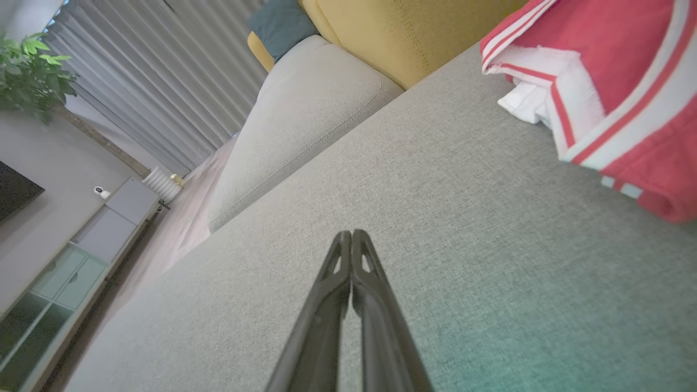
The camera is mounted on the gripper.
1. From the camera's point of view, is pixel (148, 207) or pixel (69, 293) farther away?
That's pixel (148, 207).
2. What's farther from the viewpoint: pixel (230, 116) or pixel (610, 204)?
I think pixel (230, 116).
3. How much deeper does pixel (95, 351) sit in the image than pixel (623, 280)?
12.5 inches.
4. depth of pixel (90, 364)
About 15.3 inches.
